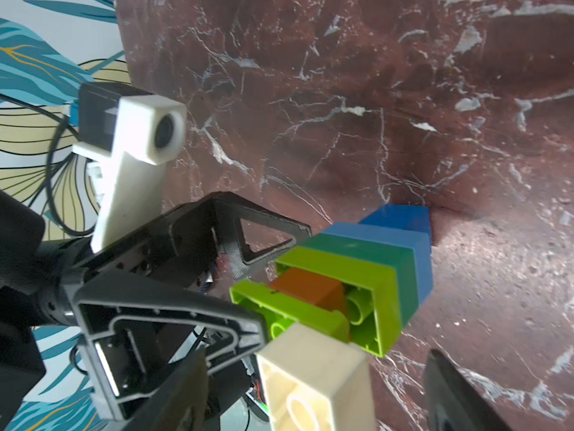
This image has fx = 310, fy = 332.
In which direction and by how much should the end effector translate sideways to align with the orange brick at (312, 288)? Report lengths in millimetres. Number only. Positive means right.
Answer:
-1
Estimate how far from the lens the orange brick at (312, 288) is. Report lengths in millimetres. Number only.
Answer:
138
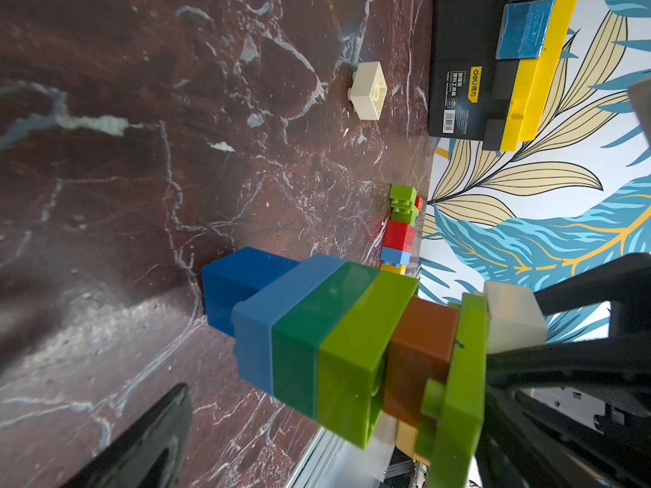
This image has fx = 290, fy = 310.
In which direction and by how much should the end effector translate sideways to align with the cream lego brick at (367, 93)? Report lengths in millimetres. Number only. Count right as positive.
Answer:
33
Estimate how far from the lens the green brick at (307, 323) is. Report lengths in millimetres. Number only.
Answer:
103
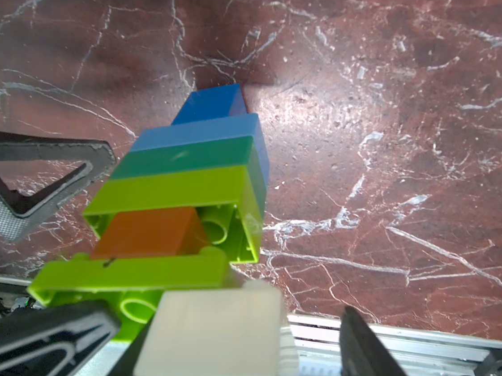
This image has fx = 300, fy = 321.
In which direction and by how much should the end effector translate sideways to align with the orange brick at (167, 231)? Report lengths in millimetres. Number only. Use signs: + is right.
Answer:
-30
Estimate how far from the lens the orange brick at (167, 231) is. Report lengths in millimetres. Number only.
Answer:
103
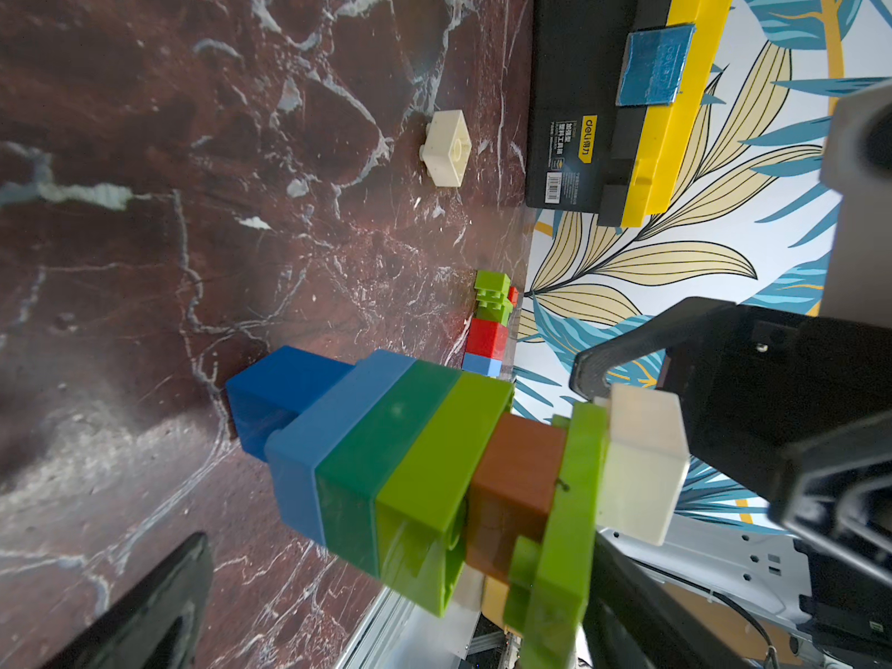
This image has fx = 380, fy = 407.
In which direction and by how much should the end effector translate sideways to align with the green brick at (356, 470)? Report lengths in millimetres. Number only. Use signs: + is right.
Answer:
-9
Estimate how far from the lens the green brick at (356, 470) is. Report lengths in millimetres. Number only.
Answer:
101
